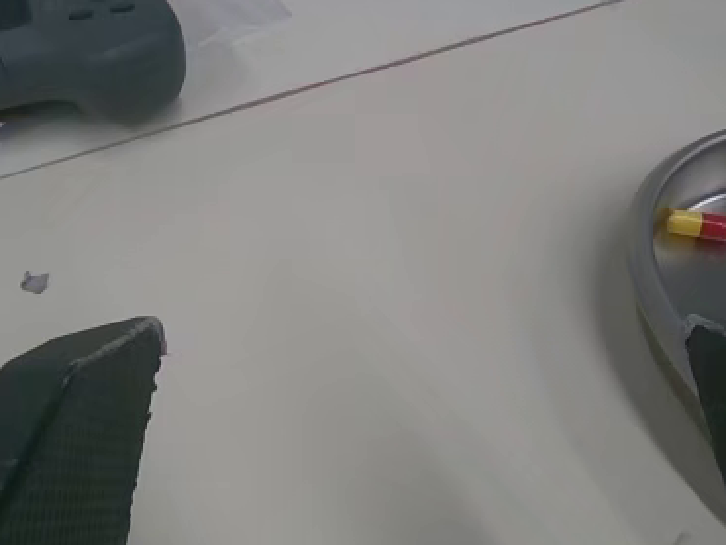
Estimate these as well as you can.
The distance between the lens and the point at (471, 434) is 7.0 in.
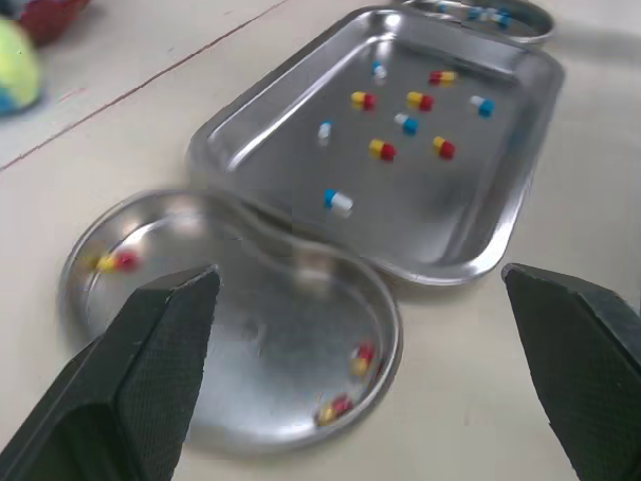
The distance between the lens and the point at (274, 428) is 7.2 in.
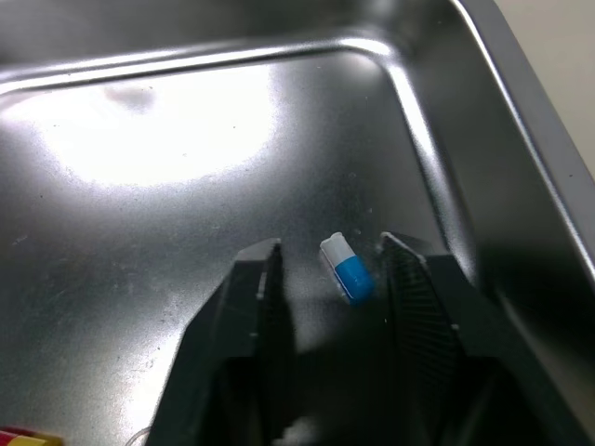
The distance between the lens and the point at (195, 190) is 4.4 in.
